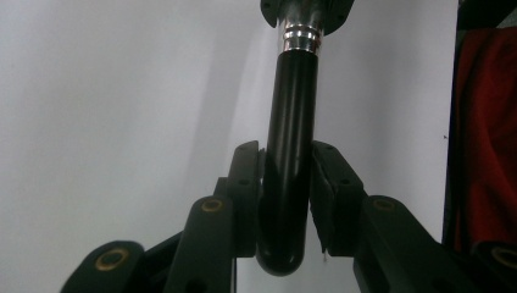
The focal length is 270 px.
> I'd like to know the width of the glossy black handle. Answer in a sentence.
It measures about 1.6 cm.
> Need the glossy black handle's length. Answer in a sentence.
It comes to about 7.8 cm.
